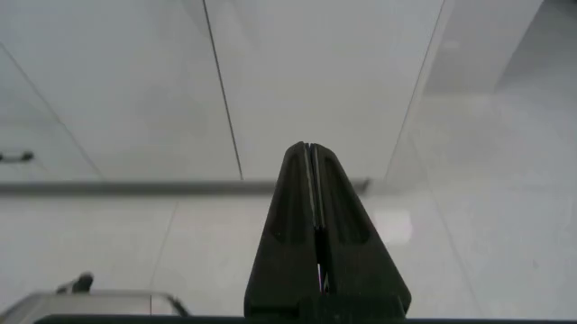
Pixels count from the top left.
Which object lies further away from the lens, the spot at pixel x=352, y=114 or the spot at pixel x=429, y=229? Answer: The spot at pixel x=429, y=229
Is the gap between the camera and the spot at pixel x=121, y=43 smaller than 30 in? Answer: Yes
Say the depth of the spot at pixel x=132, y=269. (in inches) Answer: 29.7 in
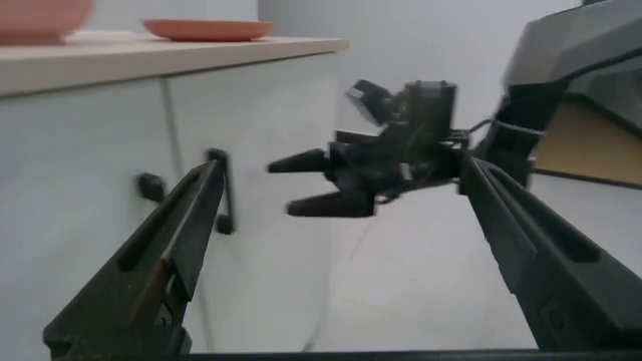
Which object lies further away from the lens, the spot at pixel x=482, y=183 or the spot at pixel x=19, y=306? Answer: The spot at pixel x=19, y=306
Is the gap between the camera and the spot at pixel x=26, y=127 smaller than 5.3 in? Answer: No
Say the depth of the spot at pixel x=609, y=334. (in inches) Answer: 2.5 in
